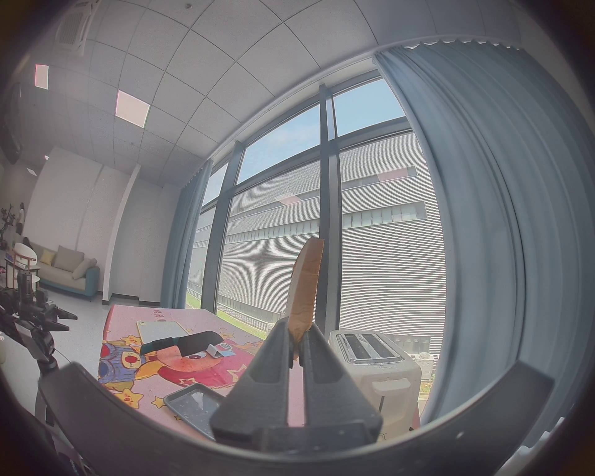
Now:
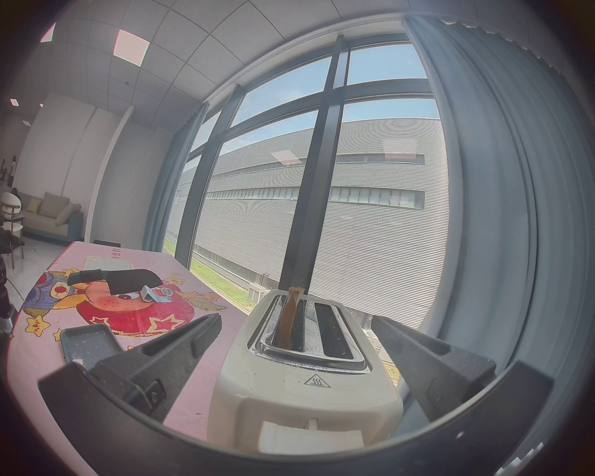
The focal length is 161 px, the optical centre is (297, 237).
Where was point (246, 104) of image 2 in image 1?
[248, 159]
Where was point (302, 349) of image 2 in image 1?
[370, 357]
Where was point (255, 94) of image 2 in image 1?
[255, 149]
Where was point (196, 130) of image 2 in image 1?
[205, 185]
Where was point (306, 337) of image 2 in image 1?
[368, 352]
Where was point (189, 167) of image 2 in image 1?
[204, 220]
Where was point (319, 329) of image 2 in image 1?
[372, 347]
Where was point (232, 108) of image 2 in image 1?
[236, 163]
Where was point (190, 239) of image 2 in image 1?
[214, 290]
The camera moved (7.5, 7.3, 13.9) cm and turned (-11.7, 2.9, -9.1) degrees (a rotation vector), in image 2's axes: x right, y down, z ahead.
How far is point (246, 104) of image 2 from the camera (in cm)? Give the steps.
In image 1: (248, 159)
Lens distortion: too large to triangulate
Estimated depth ≈ 153.4 cm
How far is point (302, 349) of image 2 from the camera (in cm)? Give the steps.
In image 1: (370, 357)
Lens distortion: too large to triangulate
Estimated depth ≈ 11.8 cm
